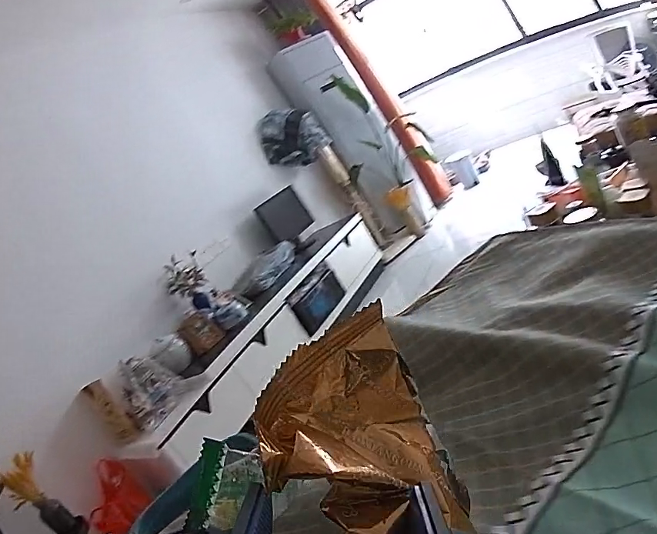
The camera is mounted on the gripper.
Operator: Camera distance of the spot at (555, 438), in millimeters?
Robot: 203 millimeters
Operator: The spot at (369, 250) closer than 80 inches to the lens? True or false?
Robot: False
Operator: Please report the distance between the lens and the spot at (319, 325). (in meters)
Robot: 2.382 meters
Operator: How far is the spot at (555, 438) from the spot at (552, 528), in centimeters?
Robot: 5.7 centimeters
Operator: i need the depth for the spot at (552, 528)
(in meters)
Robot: 0.155 meters
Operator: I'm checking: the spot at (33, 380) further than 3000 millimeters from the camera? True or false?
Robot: False
